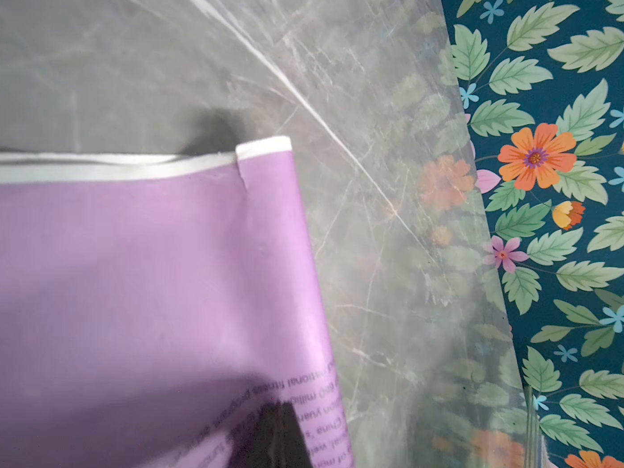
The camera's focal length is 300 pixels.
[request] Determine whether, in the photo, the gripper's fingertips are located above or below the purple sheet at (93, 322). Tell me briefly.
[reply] In the photo, the gripper's fingertips are below the purple sheet at (93, 322).
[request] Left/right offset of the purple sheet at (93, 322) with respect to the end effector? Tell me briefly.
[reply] Estimate: 4.3 cm to the left.
